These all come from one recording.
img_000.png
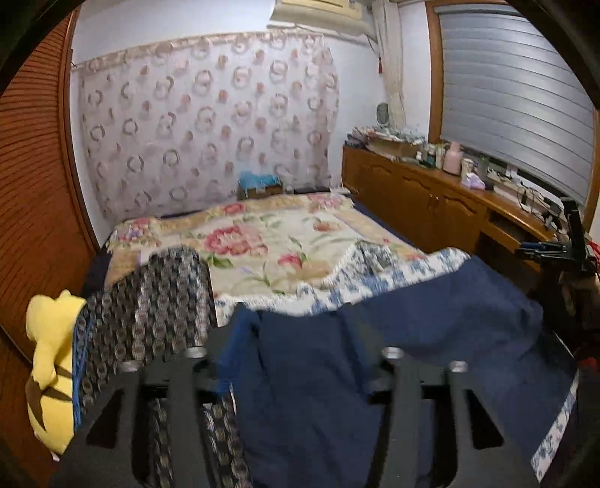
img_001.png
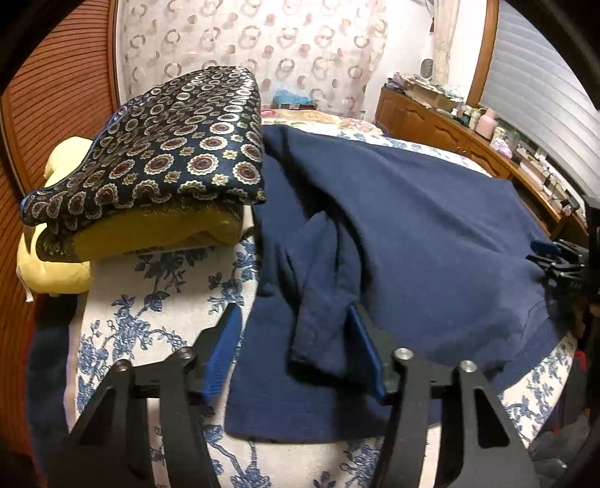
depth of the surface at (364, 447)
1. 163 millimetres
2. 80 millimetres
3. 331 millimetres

2

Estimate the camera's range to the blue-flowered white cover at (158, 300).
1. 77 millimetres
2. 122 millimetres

2

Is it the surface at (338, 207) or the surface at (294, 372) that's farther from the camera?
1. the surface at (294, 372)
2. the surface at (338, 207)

2

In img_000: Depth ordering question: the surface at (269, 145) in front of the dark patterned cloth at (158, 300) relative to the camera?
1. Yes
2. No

2

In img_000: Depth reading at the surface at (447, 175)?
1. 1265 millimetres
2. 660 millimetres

1

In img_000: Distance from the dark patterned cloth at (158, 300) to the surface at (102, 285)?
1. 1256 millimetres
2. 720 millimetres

2

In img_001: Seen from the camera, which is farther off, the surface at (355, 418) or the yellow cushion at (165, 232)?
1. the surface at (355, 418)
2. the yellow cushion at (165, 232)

2

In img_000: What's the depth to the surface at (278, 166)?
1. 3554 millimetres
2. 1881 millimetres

2

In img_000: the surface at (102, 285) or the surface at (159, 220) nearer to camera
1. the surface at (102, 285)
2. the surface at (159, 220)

1

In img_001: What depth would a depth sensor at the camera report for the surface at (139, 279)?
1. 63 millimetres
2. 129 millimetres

2

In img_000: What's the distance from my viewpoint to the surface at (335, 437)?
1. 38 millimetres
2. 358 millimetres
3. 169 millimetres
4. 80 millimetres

3

